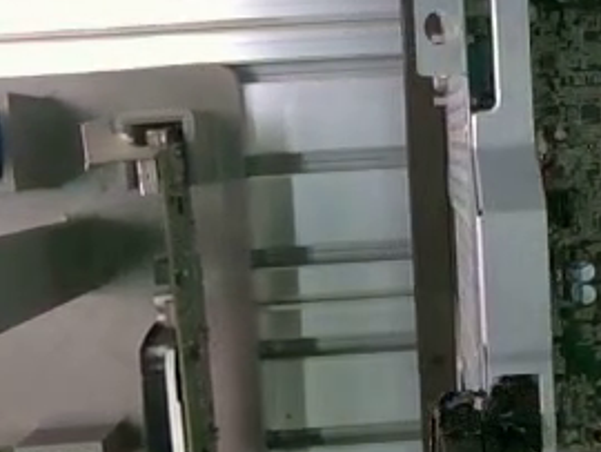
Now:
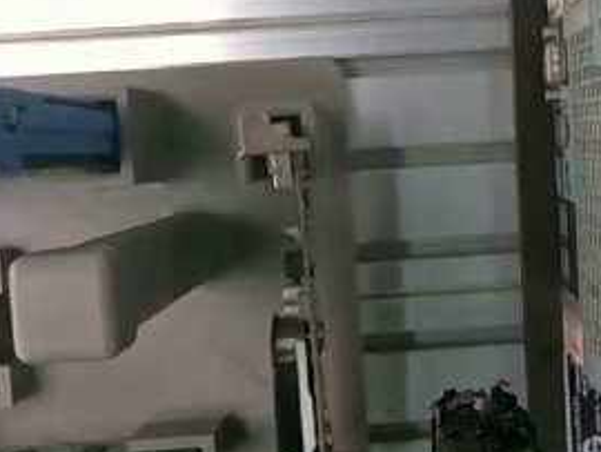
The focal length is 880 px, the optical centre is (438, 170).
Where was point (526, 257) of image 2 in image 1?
[418, 263]
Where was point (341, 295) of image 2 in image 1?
[234, 301]
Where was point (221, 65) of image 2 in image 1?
[110, 72]
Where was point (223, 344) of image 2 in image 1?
[118, 350]
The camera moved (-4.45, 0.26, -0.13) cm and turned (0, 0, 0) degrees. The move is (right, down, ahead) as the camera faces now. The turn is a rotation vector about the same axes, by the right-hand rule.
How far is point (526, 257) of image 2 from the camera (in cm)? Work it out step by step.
Match in image 1: (418, 263)
Lens distortion: small
Without the rotation = (418, 263) rotated by (0, 0, 0) degrees = (418, 263)
Disparity in x = 418 - 526 = -108 px
Pixels from centre = 418 - 438 = -20 px
Depth = (focal length × move right - pixels from centre × move ahead) / disparity = (880 × (-4.45) - (-20) × (-0.13)) / (-108) = (-3916 - 2.6) / (-108) = -3918.6 / (-108) = 36.3 cm
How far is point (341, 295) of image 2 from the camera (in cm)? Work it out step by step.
Match in image 1: (234, 301)
Lens distortion: small
Without the rotation = (234, 301) rotated by (0, 0, 0) degrees = (234, 301)
Disparity in x = 234 - 341 = -107 px
Pixels from centre = 234 - 438 = -204 px
Depth = (focal length × move right - pixels from centre × move ahead) / disparity = (880 × (-4.45) - (-204) × (-0.13)) / (-107) = (-3916 - 26.52) / (-107) = -3942.52 / (-107) = 36.8 cm
